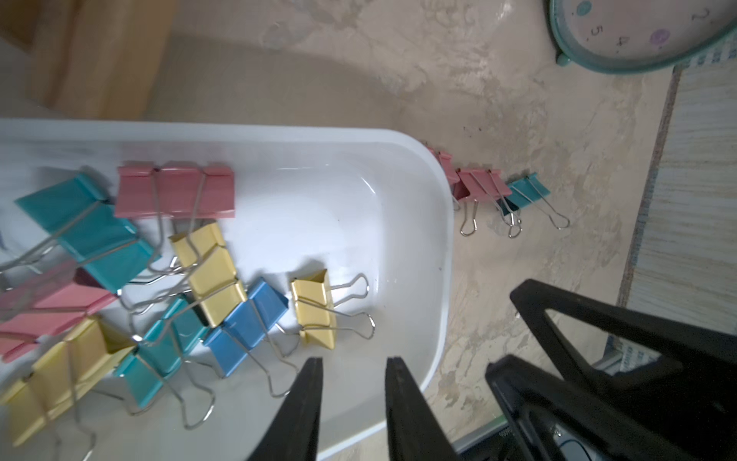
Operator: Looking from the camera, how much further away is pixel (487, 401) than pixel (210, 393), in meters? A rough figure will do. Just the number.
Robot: 0.15
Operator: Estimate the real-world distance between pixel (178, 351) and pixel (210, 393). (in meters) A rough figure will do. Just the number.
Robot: 0.05
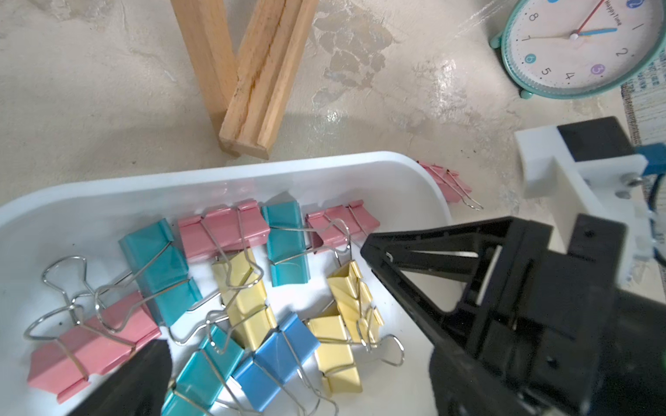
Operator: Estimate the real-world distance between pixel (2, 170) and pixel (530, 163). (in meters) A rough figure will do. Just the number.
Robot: 0.28
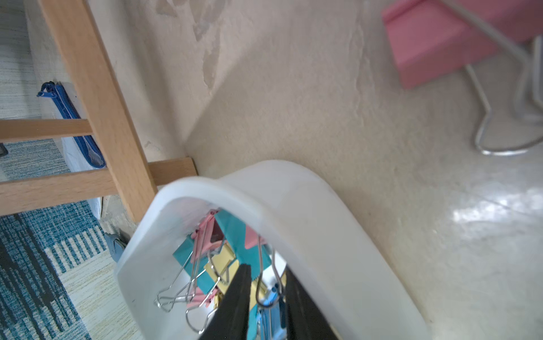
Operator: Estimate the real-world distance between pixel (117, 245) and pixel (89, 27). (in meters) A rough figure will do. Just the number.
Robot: 0.39
